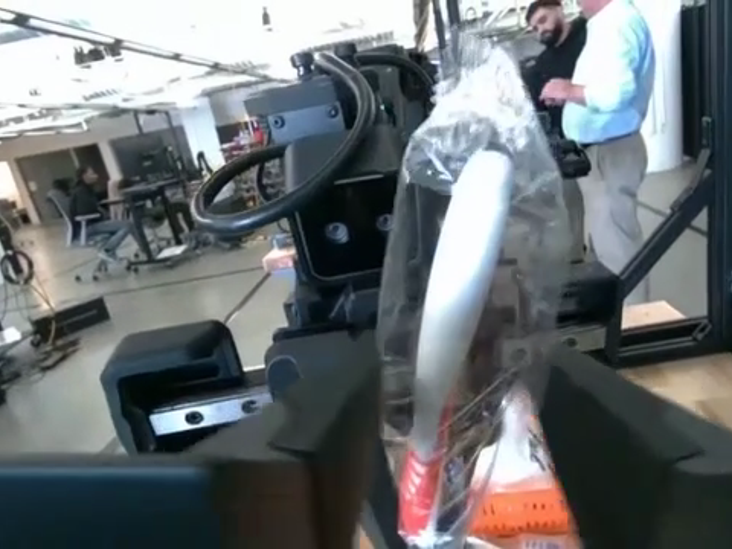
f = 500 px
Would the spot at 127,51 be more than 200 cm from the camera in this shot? yes
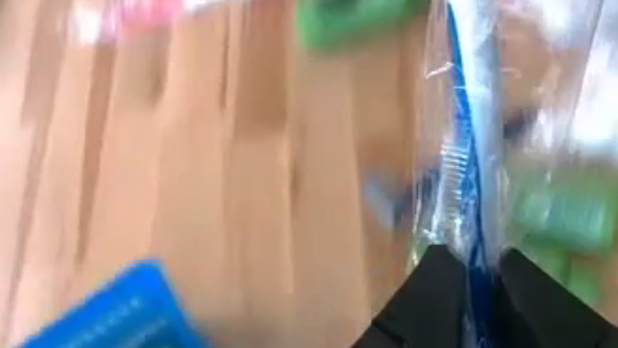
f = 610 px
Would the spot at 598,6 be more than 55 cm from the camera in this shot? no
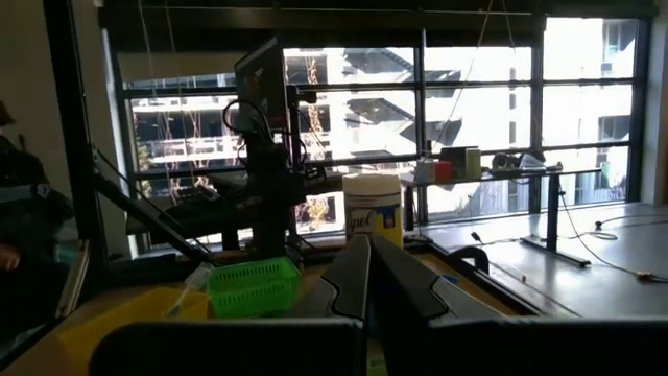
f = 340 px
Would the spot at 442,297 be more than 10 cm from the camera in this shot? no
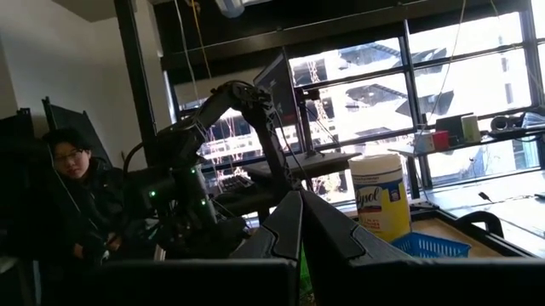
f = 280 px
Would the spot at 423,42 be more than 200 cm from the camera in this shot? yes
